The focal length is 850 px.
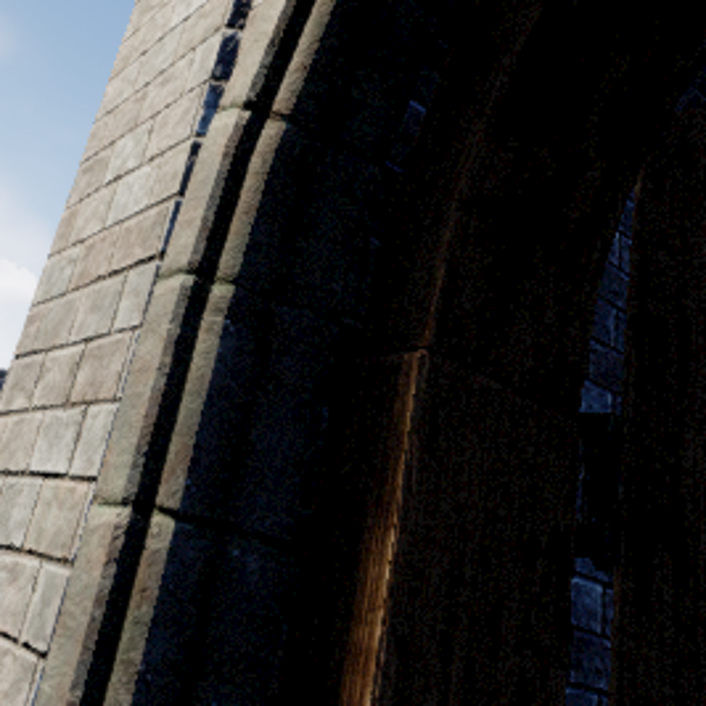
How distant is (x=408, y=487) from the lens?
136 centimetres

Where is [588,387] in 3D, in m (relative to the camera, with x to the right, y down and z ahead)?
(0.92, 0.11, 3.67)

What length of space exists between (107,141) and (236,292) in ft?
5.34

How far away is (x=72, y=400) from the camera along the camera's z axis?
221cm

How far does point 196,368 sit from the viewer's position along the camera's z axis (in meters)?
1.41

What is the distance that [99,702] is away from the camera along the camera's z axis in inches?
50.2

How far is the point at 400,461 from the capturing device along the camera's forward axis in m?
1.38

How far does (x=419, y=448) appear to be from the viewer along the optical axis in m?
1.38

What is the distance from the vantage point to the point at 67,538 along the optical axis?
77.0 inches

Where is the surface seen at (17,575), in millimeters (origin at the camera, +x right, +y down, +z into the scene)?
(-839, 538, 2099)

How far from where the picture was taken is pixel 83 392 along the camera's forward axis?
2179 mm

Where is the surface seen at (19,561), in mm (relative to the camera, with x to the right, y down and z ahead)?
(-840, 510, 2115)

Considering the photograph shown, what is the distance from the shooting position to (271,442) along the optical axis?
143 centimetres

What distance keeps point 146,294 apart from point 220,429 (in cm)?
79
